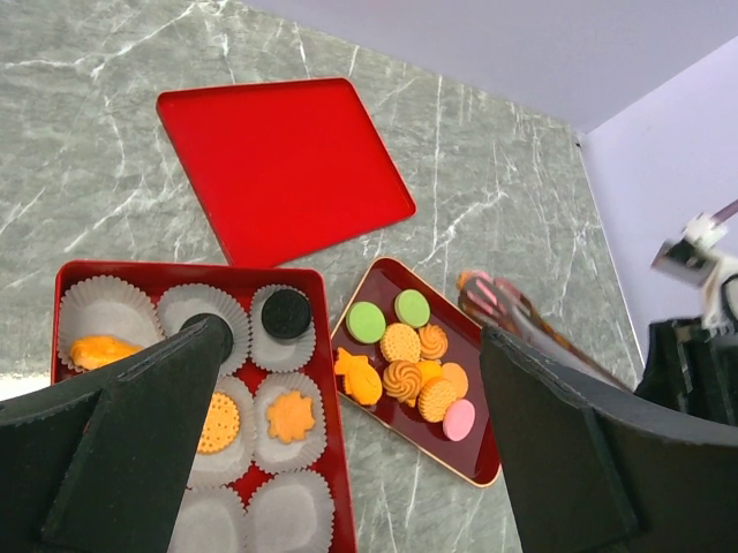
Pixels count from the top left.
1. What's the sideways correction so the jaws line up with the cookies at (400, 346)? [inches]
Right 1.5in
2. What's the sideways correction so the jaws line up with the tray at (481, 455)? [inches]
Right 5.2in
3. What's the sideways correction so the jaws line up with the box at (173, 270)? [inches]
Left 5.8in
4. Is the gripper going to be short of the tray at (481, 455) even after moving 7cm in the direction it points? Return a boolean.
True
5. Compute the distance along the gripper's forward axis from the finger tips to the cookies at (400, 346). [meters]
Approximately 0.168m
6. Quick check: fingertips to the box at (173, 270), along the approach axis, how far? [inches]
Approximately 5.8in
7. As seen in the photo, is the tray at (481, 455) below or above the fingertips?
Below
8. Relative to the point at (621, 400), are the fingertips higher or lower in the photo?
Higher
